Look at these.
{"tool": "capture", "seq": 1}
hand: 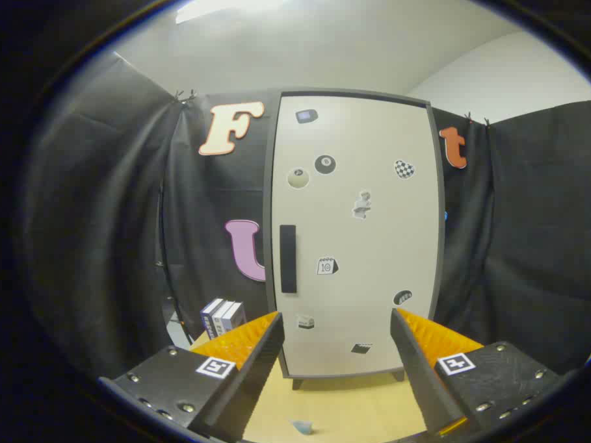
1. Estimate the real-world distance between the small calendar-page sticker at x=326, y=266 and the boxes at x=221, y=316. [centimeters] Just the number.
45.3
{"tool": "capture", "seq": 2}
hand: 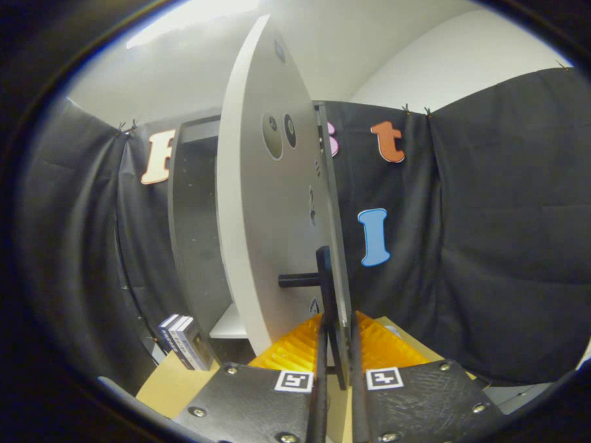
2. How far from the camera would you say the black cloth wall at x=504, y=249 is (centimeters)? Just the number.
61.9
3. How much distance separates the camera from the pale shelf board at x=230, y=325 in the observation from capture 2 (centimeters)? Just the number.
49.8
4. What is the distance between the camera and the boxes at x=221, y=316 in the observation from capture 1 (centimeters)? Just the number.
61.5
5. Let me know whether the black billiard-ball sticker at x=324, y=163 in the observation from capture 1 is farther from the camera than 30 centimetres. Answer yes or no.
yes
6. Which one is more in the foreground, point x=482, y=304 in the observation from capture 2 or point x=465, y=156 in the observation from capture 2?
point x=482, y=304 in the observation from capture 2
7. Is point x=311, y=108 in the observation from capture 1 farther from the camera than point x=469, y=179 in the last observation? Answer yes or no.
no
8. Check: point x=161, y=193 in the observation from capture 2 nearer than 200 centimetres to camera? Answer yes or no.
yes
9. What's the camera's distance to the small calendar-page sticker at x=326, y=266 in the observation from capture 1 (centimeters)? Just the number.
41.1
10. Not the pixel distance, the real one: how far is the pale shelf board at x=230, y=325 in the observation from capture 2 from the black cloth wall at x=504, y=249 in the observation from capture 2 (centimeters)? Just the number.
116.1
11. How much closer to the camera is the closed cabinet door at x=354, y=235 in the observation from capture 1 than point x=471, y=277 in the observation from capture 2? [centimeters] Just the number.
39.9
